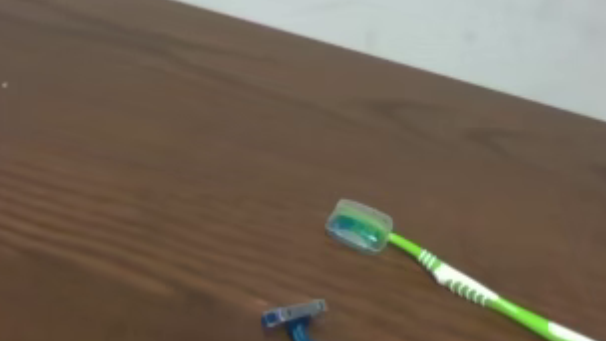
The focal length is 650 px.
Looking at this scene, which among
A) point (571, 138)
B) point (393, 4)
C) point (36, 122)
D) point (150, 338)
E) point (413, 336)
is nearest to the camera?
point (150, 338)

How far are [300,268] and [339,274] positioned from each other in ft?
0.072

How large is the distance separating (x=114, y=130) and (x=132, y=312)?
15.4 cm

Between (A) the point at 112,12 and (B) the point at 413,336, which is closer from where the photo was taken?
(B) the point at 413,336

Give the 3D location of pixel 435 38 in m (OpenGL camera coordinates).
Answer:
(0.123, 0.121, -0.586)

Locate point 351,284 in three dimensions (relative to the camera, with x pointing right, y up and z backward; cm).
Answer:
(2.8, -6.2, -35.3)

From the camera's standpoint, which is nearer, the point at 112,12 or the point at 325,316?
the point at 325,316

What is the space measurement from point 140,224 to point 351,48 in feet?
1.019

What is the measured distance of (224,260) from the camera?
0.355 m

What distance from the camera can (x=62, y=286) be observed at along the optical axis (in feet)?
1.069

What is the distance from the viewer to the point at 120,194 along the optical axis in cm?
38.7

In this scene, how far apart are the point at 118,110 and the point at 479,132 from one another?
272mm

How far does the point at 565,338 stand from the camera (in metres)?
0.327

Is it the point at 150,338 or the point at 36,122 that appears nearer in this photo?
the point at 150,338

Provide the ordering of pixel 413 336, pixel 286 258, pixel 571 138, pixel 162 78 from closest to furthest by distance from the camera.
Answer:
pixel 413 336, pixel 286 258, pixel 162 78, pixel 571 138

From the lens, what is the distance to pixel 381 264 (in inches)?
14.59

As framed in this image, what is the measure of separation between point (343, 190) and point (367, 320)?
0.110 meters

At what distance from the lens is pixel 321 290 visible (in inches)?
13.61

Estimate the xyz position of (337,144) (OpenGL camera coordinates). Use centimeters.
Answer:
(2.7, 1.9, -46.8)

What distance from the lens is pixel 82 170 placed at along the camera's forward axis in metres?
0.399

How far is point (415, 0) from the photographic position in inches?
22.54

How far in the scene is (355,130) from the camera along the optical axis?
1.604 feet

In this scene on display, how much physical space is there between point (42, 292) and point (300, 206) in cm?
14.6
